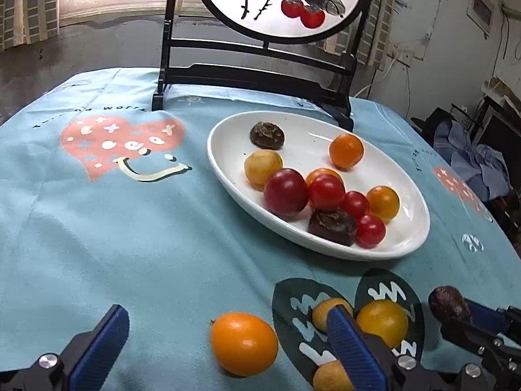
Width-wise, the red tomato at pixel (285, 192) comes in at 3.5 cm.
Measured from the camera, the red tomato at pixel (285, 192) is 20.5 cm away.
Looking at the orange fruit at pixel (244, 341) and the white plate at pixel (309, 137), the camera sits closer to the orange fruit.
